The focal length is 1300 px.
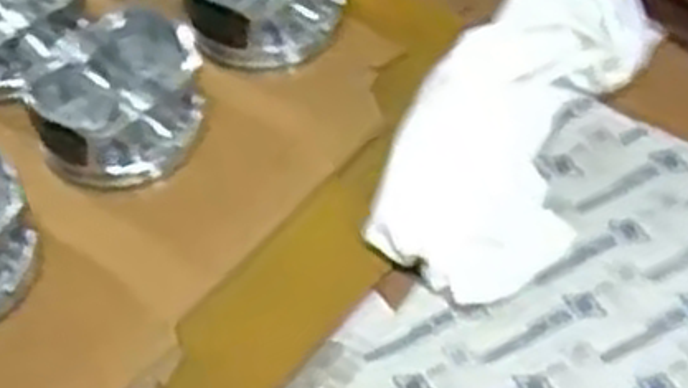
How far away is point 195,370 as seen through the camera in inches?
21.84

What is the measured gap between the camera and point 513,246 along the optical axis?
0.58 meters

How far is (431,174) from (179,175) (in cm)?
12.1

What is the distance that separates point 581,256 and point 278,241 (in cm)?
13.4

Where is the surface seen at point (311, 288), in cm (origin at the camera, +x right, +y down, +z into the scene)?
(-1.5, 4.2, 58.0)

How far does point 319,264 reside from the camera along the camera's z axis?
1.922ft

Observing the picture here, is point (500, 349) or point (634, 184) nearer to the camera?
point (500, 349)

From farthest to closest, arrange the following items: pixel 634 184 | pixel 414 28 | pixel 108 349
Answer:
pixel 414 28, pixel 634 184, pixel 108 349

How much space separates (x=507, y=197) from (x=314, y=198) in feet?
0.29

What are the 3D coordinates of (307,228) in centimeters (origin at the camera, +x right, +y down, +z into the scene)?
(-1.7, 1.6, 59.6)

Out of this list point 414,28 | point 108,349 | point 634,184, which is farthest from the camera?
point 414,28

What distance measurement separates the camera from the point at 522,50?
61.5 centimetres

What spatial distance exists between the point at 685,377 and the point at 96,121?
27.8 cm

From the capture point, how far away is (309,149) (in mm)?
634

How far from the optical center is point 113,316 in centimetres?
57.0

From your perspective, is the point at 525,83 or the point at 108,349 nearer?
the point at 108,349

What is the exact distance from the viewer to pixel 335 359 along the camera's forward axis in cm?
56.4

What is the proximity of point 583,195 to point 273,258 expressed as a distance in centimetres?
14.5

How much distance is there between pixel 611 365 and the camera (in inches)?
21.81

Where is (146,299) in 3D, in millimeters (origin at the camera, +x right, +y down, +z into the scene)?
(-88, 47, 576)

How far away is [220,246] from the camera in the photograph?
59.6 cm

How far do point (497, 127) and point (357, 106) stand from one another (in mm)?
78
